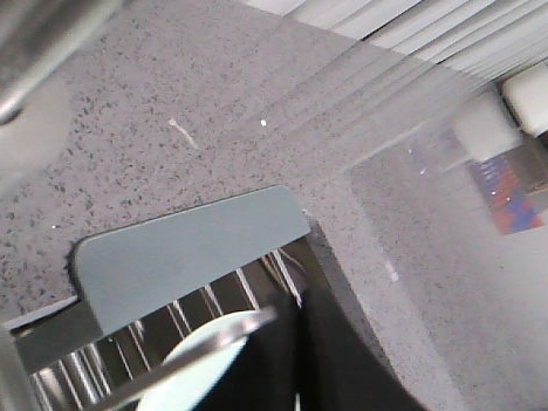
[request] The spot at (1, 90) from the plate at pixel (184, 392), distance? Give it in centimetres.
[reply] The distance is about 23.2 centimetres.
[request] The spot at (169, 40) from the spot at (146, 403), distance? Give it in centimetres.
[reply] The distance is about 20.2 centimetres.
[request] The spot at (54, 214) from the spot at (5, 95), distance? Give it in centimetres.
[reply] The distance is about 13.0 centimetres.
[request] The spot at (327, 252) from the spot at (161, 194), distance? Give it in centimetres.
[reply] The distance is about 15.4 centimetres.
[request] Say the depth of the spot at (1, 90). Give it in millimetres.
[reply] It's about 97 millimetres away.
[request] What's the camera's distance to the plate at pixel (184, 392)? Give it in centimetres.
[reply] 30.0 centimetres or so.
